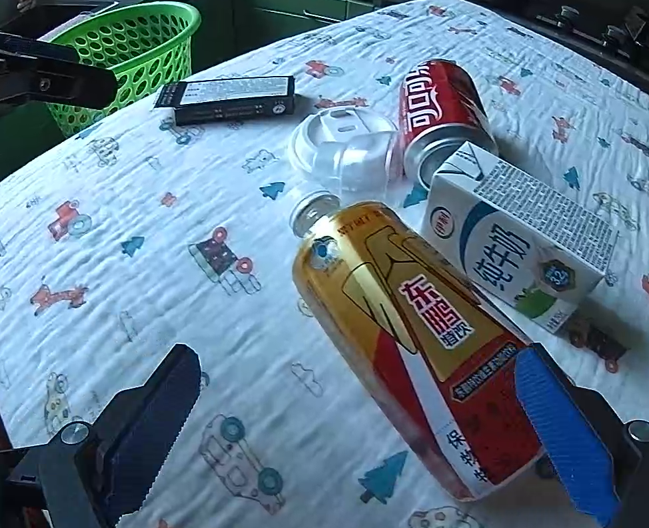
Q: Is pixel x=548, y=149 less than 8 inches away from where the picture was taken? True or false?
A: False.
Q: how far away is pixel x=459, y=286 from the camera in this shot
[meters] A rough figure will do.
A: Approx. 0.17 meters.
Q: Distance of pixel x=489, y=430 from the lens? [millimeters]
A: Approx. 131 millimeters.
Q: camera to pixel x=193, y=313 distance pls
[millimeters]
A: Approx. 230 millimeters.
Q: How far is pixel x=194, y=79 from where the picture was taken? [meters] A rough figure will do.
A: Approx. 0.39 meters.
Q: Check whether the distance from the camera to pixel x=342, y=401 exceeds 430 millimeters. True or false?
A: False.
